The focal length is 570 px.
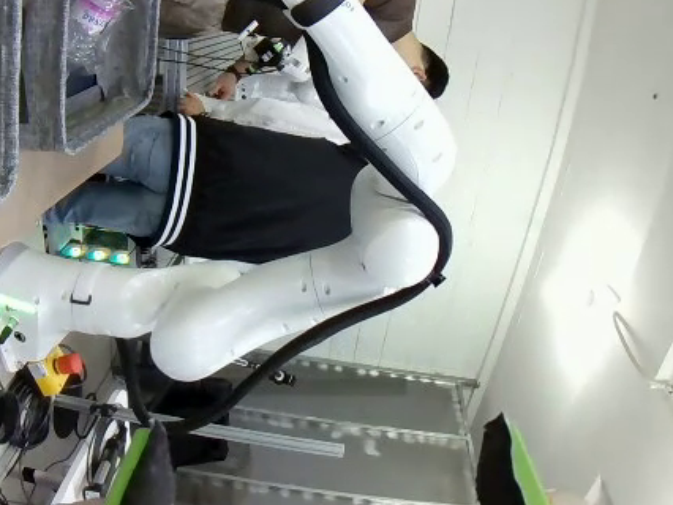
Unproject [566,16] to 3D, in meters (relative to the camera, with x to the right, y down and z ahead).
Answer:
(1.337, -1.364, 2.943)

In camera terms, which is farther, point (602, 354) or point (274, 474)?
point (274, 474)

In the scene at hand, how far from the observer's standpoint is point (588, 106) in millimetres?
2932

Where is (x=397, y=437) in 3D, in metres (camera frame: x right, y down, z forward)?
(0.419, 1.230, 3.678)

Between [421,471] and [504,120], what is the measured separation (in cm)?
221.7

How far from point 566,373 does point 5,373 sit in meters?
2.705

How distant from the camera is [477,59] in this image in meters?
3.095

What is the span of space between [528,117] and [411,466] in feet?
7.440

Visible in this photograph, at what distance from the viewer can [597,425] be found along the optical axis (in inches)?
94.96

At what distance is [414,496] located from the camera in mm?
3256

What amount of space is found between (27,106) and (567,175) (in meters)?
3.125

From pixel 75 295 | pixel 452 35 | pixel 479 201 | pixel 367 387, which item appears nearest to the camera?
pixel 75 295

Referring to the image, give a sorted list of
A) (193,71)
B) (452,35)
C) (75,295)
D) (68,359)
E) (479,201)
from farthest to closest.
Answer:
(479,201) → (452,35) → (193,71) → (68,359) → (75,295)

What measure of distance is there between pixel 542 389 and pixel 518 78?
1785 mm

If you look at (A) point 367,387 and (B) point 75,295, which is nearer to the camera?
(B) point 75,295

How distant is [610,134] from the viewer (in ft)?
8.726

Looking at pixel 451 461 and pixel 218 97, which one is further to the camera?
pixel 451 461

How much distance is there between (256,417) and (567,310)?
208.1 centimetres

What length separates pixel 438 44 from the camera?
308.2 centimetres

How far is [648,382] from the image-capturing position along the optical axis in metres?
2.021

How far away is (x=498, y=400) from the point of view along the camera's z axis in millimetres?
3789

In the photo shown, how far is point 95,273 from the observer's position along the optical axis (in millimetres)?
824

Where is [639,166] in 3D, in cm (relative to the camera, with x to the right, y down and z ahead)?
(139.3, -40.8, 237.2)
